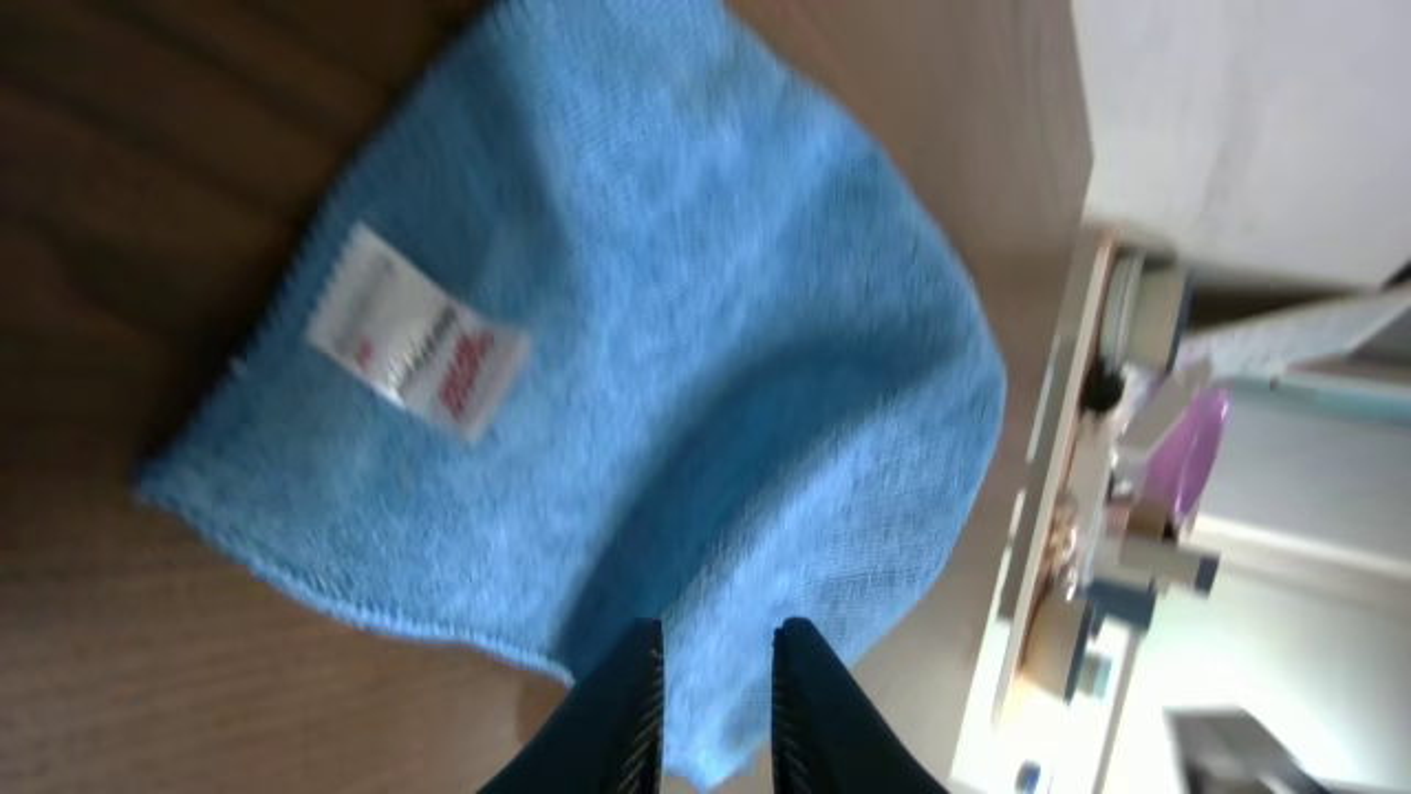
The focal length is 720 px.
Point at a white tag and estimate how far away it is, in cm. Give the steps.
Location: (437, 360)
Opposite edges: (377, 389), (444, 291)
Apparent span = sqrt((444 - 377)^2 + (389 - 291)^2) = 119 px
True span: about 2.1 cm
Distance from the camera = focal length * true span / apparent span = 720 * 2.1 / 119 = 12.7 cm
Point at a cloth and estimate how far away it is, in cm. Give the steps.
Location: (717, 475)
Opposite edges: (462, 640), (825, 98)
Apparent span = sqrt((825 - 462)^2 + (640 - 98)^2) = 652 px
True span: about 15.4 cm
Distance from the camera = focal length * true span / apparent span = 720 * 15.4 / 652 = 17.0 cm
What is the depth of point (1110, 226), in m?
1.013
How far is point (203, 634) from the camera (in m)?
0.110
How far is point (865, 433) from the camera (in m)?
0.178
